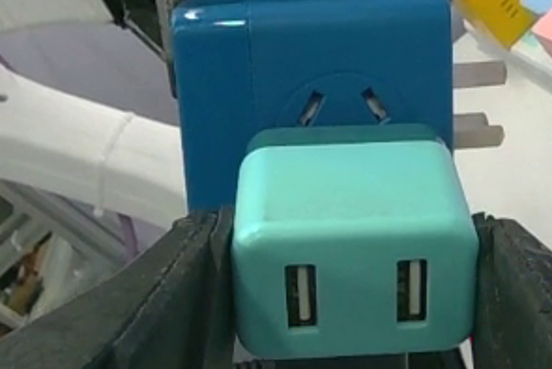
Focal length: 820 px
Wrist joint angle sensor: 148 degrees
### i wonder if the plug @ 354,244 is wider than 8 cm
(Y/N)
N

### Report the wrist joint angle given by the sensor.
The wrist joint angle is 148 degrees.

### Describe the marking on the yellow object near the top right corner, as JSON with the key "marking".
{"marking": "short dark lines"}

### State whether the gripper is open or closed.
Closed on an object

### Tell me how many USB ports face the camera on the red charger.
The charger is teal rather than red, and two USB ports face the camera.

